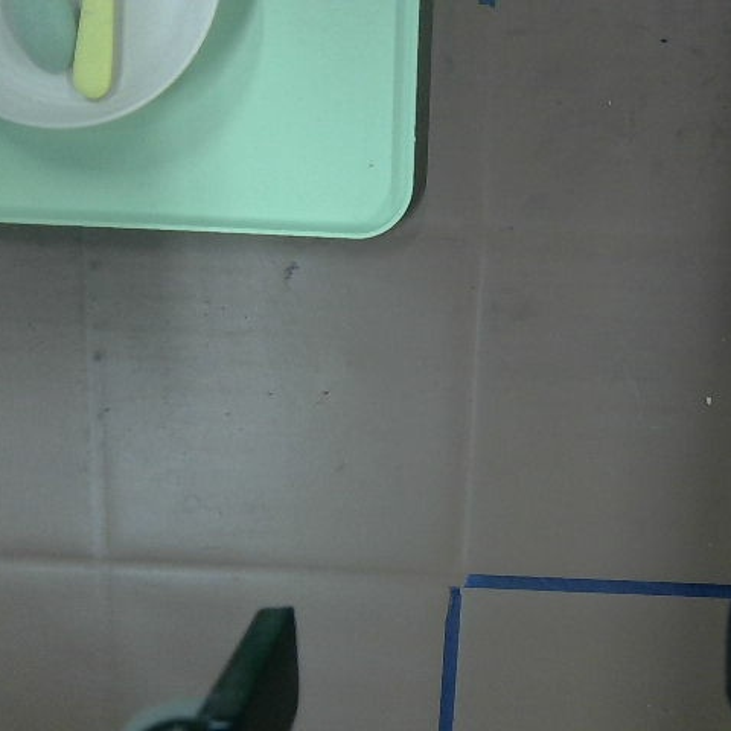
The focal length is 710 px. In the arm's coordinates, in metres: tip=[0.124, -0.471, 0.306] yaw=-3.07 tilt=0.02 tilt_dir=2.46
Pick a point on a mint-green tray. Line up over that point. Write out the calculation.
Mint-green tray: at (285, 133)
Going straight down, the gripper lands at: (472, 402)
Error right in the picture: about -0.111 m
Error up in the picture: about 0.172 m
Picture right, in the arm's axes = (cos(yaw), sin(yaw)) = (cos(-3.07), sin(-3.07)) = (-0.997, -0.072)
Picture up, in the arm's axes = (-sin(yaw), cos(yaw)) = (0.072, -0.997)
Move = error right * picture right + error up * picture up = -0.111 * (-0.997, -0.072) + 0.172 * (0.072, -0.997) = (0.123, -0.163) m
Target = tip + move = (0.124, -0.471) + (0.123, -0.163) = (0.247, -0.634) m
Distance to move = sqrt(0.123^2 + (-0.163)^2) = 0.204 m
Lined up before moving (within 0.02 m)? 0.204 >= 0.02, so no
